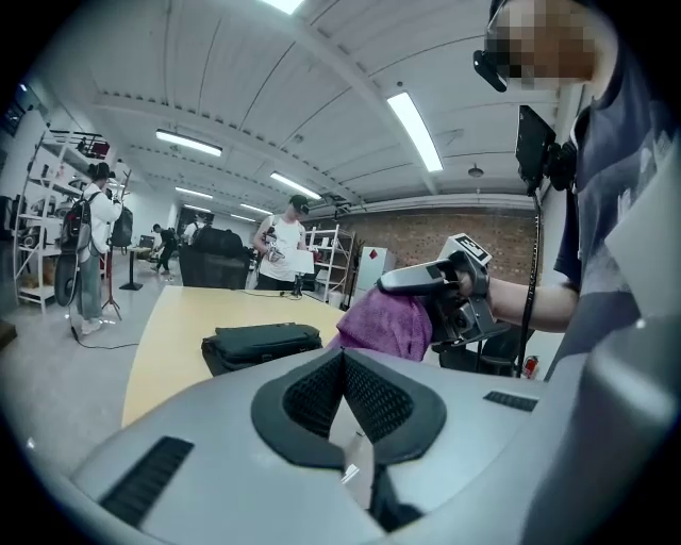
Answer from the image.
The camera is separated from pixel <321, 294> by 416 cm.
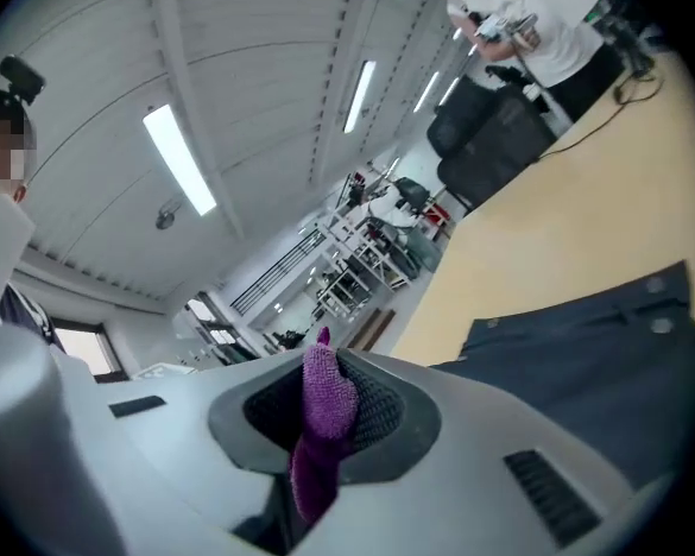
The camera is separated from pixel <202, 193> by 130 cm.
